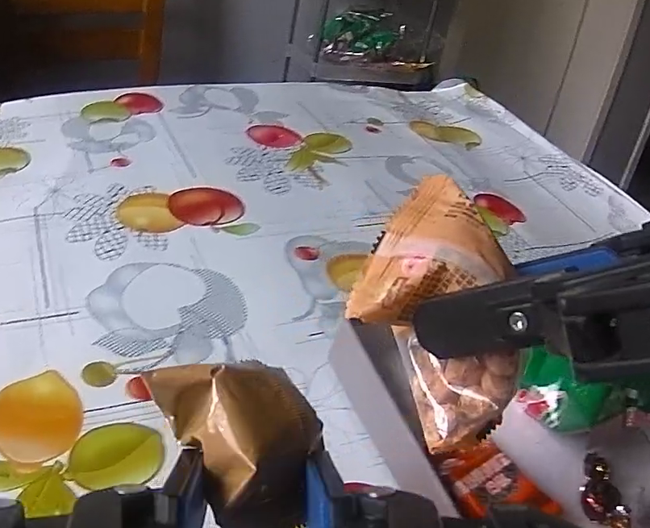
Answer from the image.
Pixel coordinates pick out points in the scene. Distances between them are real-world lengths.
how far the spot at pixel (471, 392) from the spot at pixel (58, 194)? The segment joining the spot at pixel (471, 392) and the spot at pixel (58, 194) has a length of 38.2 centimeters.
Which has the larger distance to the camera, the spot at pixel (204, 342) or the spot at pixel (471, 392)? Between the spot at pixel (204, 342) and the spot at pixel (471, 392), the object deeper in the scene is the spot at pixel (204, 342).
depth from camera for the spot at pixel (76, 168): In camera coordinates, the spot at pixel (76, 168) has a depth of 48.1 centimeters.
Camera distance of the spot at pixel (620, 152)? The spot at pixel (620, 152) is at a depth of 253.2 centimeters.
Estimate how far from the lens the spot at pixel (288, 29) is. From the viewpoint of this photo, the spot at pixel (288, 29) is 153.9 centimeters away.
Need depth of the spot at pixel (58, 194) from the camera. The estimated depth of the spot at pixel (58, 194) from the camera is 44.3 centimeters.
